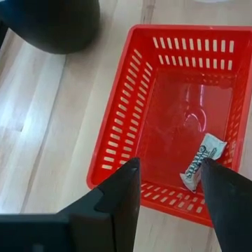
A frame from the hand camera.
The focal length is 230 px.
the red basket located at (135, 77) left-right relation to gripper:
left
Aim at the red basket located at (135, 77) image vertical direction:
up
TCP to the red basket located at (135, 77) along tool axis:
13 centimetres
